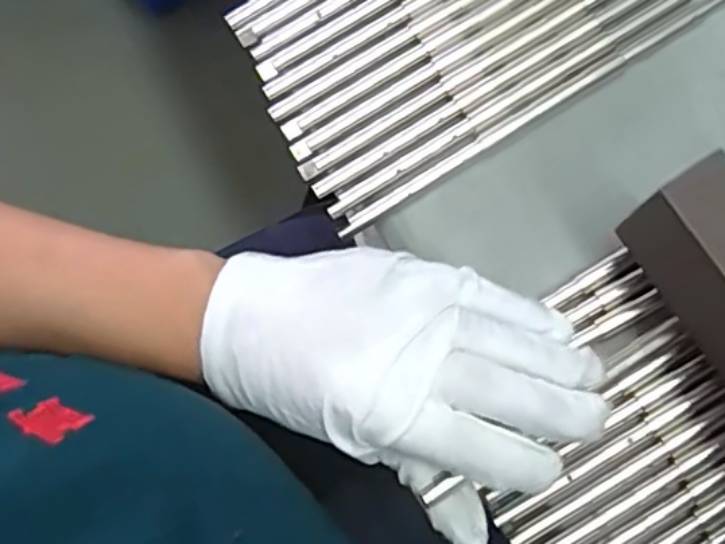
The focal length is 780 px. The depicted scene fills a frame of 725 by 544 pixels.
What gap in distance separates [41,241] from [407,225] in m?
0.148

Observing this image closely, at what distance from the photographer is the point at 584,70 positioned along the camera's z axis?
1.089ft

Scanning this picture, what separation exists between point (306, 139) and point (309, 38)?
0.153ft

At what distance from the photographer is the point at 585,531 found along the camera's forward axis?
306mm

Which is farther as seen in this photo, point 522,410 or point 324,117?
point 324,117

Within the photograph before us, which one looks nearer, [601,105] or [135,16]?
[601,105]

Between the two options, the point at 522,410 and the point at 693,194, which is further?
the point at 522,410

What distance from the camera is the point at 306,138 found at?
33.9 cm

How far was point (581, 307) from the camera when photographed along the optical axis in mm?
317

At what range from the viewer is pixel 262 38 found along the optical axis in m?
0.347

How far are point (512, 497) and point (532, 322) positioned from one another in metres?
0.072

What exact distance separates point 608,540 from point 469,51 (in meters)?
0.211

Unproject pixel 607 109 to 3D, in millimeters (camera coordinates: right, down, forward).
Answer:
(108, -71, 330)

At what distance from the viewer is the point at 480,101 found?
0.333 metres

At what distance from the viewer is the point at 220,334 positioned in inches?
11.64

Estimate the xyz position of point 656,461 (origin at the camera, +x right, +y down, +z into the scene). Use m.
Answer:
(0.118, 0.075, 0.306)

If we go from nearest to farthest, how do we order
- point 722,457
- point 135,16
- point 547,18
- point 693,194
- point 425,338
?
point 693,194 → point 425,338 → point 722,457 → point 547,18 → point 135,16

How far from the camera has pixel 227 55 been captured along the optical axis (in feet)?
3.718

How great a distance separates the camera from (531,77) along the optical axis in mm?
332

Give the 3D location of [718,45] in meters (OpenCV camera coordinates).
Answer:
(0.158, -0.101, 0.328)

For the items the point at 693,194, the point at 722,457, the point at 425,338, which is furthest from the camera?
the point at 722,457

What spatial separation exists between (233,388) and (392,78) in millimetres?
148

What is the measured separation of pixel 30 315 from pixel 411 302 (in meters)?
0.148
